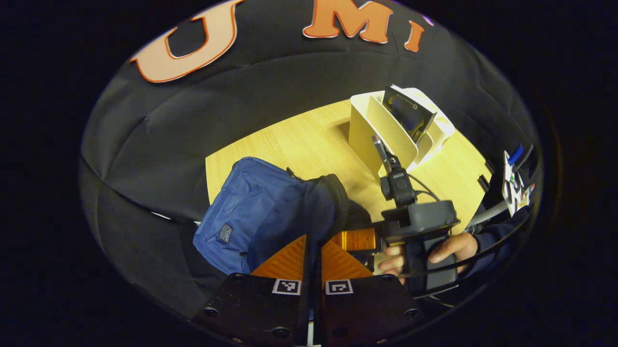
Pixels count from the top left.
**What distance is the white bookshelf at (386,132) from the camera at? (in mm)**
410 mm.

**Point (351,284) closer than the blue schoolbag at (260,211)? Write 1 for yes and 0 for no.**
1

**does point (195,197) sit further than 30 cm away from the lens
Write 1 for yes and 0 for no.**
1

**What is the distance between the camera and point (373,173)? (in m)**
0.46 m.

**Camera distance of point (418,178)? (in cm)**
44 cm.

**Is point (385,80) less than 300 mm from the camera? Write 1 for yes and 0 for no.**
0

